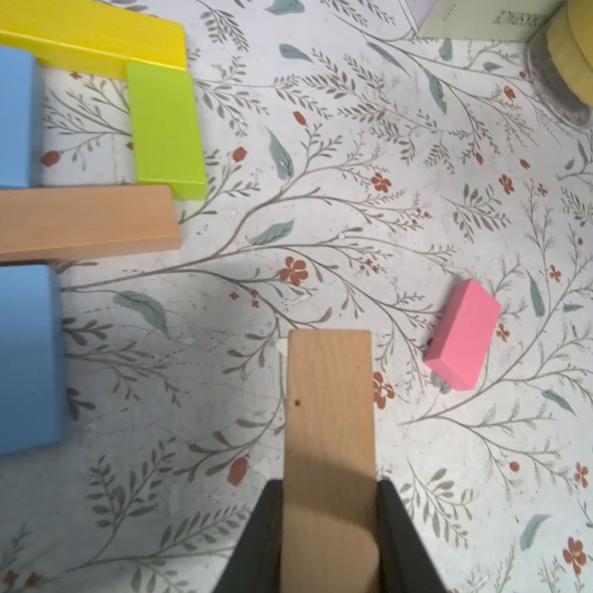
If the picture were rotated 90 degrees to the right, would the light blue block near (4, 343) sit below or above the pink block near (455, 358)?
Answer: Above
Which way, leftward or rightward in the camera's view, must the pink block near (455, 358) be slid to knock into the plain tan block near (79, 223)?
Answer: Leftward
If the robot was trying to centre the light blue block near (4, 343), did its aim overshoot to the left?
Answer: No
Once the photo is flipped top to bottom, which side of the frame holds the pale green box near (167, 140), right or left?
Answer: Left
